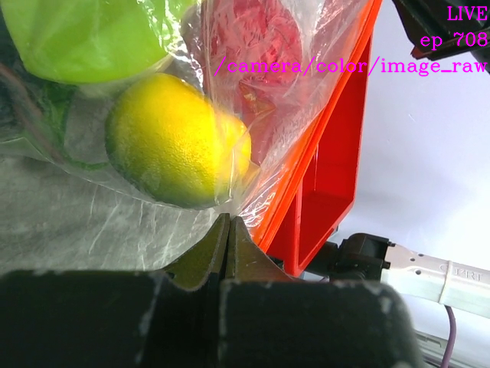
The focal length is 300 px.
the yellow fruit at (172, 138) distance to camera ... 12 cm
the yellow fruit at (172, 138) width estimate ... 6 cm
